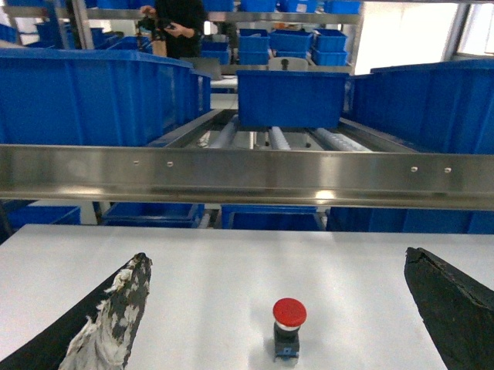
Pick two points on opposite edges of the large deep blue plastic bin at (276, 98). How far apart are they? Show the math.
Actual size ≈ 32.5 cm
Edges: (239, 98), (343, 100)
Apparent size = √((343 − 239)² + (100 − 98)²) = 104 px
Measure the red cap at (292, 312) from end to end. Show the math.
Actual size ≈ 3.7 cm
Edges: (273, 307), (305, 317)
Apparent size = √((305 − 273)² + (317 − 307)²) = 34 px
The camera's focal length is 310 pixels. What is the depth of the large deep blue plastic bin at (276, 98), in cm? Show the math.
Distance from the camera = focal length × actual size ÷ apparent size = 310 × 32.5 ÷ 104 = 96.9 cm
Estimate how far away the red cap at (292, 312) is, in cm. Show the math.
Distance from the camera = focal length × actual size ÷ apparent size = 310 × 3.7 ÷ 34 = 33.7 cm
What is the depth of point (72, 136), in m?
0.529
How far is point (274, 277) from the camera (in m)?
0.500
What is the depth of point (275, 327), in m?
0.359
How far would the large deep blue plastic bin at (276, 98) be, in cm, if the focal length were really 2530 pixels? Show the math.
Distance from the camera = focal length × actual size ÷ apparent size = 2530 × 32.5 ÷ 104 = 790.6 cm
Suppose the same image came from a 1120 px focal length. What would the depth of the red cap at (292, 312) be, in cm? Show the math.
Distance from the camera = focal length × actual size ÷ apparent size = 1120 × 3.7 ÷ 34 = 121.9 cm
